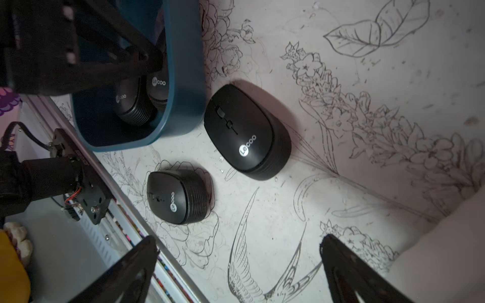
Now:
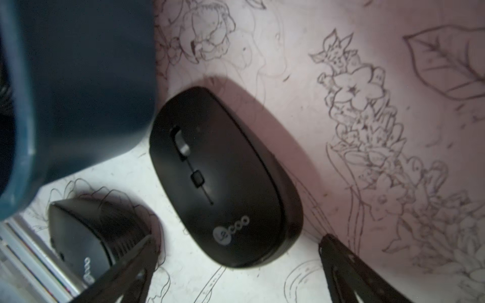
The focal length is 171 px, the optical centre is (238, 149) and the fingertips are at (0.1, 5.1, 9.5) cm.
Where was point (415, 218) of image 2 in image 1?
[362, 130]
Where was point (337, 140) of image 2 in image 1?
[304, 96]
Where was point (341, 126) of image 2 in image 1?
[304, 87]
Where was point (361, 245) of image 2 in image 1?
[335, 157]
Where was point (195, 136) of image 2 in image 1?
[226, 106]
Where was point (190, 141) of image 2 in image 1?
[225, 110]
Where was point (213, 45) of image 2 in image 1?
[232, 65]
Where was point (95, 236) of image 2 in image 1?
[177, 179]
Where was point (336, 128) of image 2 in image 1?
[302, 89]
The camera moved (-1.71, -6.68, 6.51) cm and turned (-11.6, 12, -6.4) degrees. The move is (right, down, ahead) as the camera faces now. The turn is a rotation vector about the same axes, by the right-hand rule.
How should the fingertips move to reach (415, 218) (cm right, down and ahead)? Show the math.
Same point in image 1: (362, 130)
Lens distortion: small
With the camera's turn undone = (362, 130) rotated by (11.6, -12, 6.4) degrees = (320, 109)
Disparity in y = 109 - 218 = -109 px
Pixels from centre = 109 - 149 = -40 px
Depth = (focal length * move down - pixels from centre * move ahead) / disparity = (171 * (-6.68) - (-40) * 6.51) / (-109) = (-1142.28 - (-260.4)) / (-109) = -881.88 / (-109) = 8.1 cm
Right of the camera: about 8.4 cm
Down from the camera: about 3.1 cm
Offset = (right, down, depth) - fingertips = (8.4, 3.1, 8.1) - (0.1, 5.1, 9.5) = (8.3, -2.0, -1.4) cm
Between the fingers? no
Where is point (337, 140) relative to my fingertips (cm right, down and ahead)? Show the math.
Same point in image 1: (304, 96)
Lens distortion: small
With the camera's turn undone = (304, 96) rotated by (11.6, -12, 6.4) degrees = (276, 66)
Disparity in y = 66 - 140 = -74 px
Pixels from centre = 66 - 149 = -83 px
Depth = (focal length * move down - pixels from centre * move ahead) / disparity = (171 * (-6.68) - (-83) * 6.51) / (-74) = (-1142.28 - (-540.33)) / (-74) = -601.95 / (-74) = 8.1 cm
Right of the camera = (x - centre x) * depth / focal length = (337 - 238) * 8.1 / 171 = 4.7 cm
Down from the camera = (y - centre y) * depth / focal length = (140 - 149) * 8.1 / 171 = -0.4 cm
Offset = (right, down, depth) - fingertips = (4.7, -0.4, 8.1) - (0.1, 5.1, 9.5) = (4.6, -5.5, -1.4) cm
Between the fingers? no
